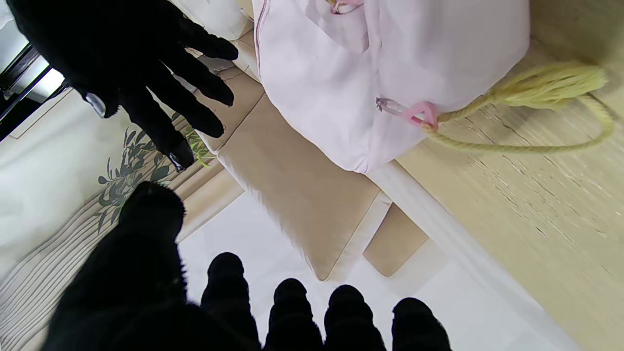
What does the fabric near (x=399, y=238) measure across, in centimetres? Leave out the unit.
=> 7.5
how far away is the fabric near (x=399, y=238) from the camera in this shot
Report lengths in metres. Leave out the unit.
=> 0.505
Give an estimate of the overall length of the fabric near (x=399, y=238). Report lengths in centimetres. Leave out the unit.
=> 11.3
